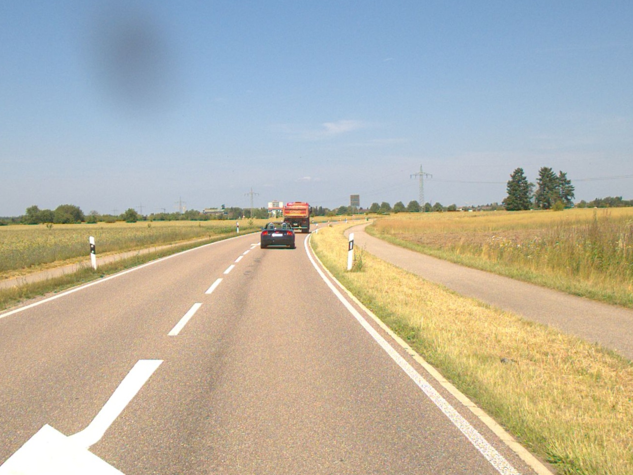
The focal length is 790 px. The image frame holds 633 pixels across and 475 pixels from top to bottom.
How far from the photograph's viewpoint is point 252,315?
12536 mm

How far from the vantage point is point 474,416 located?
20.9ft

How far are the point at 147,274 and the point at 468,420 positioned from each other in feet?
53.3

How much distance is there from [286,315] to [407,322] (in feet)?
6.81

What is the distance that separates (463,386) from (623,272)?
45.8ft

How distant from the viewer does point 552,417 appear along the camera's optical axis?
6.13 metres

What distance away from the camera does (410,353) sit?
9.21 m

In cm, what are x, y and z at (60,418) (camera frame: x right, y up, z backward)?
(-198, -133, -607)

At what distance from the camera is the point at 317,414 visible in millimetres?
6353

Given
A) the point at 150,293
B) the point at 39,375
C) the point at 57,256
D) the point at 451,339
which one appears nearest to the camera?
the point at 39,375

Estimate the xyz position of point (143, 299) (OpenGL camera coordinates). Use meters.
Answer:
(-3.29, -1.12, -14.98)

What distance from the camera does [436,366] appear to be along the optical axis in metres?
8.57

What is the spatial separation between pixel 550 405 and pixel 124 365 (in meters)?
4.31

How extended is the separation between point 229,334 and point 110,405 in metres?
4.10

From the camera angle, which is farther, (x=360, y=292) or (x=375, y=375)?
(x=360, y=292)

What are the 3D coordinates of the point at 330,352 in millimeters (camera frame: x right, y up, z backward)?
(151, -1257, -9137)

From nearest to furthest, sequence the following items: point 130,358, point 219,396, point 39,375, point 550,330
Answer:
point 219,396 < point 39,375 < point 130,358 < point 550,330

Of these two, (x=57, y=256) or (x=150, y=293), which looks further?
(x=57, y=256)

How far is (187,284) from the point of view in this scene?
716 inches

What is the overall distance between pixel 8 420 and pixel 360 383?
3.17 m

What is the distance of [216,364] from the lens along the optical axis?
840cm

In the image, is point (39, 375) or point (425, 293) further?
point (425, 293)

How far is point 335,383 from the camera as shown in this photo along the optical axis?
24.7ft
